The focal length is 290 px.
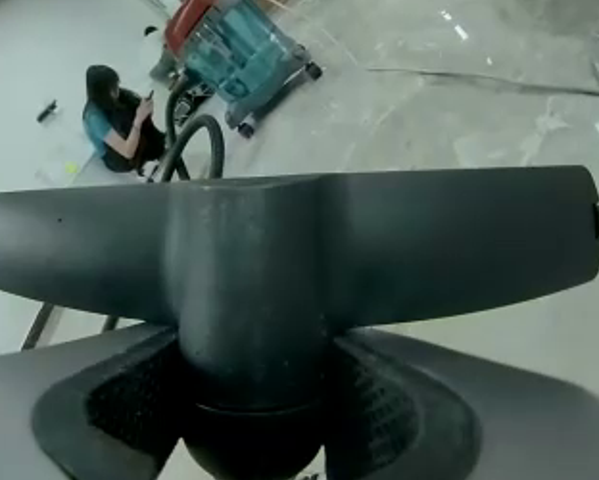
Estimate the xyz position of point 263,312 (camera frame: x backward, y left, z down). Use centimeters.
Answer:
(-8.1, 1.0, 2.0)

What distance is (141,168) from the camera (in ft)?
5.462

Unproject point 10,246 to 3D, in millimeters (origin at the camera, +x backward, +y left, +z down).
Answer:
(-84, 113, 9)

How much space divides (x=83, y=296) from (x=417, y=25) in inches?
31.26

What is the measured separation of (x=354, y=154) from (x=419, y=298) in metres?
0.455

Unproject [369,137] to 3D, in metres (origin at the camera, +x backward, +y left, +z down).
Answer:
(-0.504, -0.131, -0.182)

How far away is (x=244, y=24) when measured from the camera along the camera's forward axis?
26.36 inches

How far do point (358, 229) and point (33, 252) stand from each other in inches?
4.63

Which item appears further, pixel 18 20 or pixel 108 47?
pixel 108 47

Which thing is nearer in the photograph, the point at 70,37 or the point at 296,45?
the point at 296,45

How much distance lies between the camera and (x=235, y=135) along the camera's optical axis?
3.208ft

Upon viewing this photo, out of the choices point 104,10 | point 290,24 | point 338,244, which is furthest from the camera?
point 104,10

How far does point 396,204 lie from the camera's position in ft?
0.290

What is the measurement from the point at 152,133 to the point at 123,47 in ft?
7.794

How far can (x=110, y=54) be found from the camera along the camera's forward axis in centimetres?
255.5

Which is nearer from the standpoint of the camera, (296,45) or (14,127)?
(296,45)

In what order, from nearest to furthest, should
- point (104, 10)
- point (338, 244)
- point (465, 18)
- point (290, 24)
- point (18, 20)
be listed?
point (338, 244) < point (465, 18) < point (290, 24) < point (18, 20) < point (104, 10)

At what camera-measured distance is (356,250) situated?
0.088 m

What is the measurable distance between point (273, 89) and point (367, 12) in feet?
1.422

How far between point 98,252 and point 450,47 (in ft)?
2.101

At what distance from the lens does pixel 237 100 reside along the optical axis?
2.707 feet

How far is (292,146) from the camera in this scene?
0.667 m

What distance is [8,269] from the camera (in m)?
0.087
